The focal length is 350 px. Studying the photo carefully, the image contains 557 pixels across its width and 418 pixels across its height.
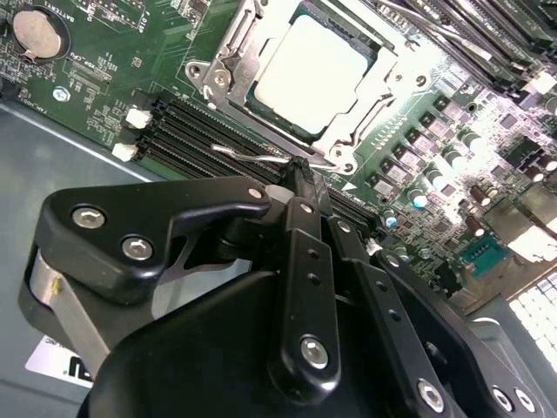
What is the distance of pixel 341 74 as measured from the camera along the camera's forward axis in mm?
159

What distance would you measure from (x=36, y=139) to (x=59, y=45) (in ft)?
0.15

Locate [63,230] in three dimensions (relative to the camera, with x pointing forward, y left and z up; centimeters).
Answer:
(6.8, 4.3, -0.5)

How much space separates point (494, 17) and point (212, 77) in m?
0.13

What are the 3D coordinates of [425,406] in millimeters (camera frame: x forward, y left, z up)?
(62, -27, -36)

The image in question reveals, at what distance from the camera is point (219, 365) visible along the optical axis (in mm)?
62

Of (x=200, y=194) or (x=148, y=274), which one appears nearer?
(x=148, y=274)

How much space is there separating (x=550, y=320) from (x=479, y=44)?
143 millimetres

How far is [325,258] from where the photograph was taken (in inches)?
3.82

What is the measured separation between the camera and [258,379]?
63mm

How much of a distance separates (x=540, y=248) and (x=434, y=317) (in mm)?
131

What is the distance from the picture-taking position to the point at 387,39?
15.7 cm

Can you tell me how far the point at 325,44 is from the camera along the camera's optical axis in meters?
0.15

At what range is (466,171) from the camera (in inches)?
7.69

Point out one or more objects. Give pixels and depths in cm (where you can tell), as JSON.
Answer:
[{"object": "thin wire load lever", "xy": [255, 158]}, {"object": "green motherboard", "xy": [113, 104], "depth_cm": 17.7}]

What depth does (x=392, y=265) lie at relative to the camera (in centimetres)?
11.8

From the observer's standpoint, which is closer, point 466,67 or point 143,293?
point 143,293

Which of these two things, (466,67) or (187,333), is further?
(466,67)
